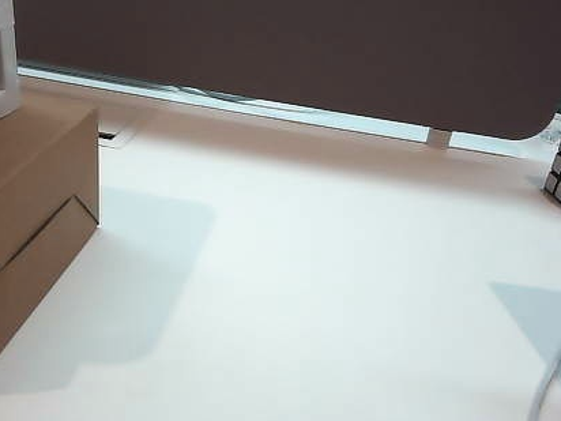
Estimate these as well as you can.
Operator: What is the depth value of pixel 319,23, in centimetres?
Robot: 62.9 centimetres
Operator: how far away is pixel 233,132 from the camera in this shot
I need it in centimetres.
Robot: 63.3 centimetres
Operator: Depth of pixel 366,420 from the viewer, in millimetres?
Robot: 312 millimetres
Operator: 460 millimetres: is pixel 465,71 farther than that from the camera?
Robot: yes
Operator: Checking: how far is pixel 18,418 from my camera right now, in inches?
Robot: 10.9 inches
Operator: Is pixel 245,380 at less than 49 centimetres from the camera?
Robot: yes
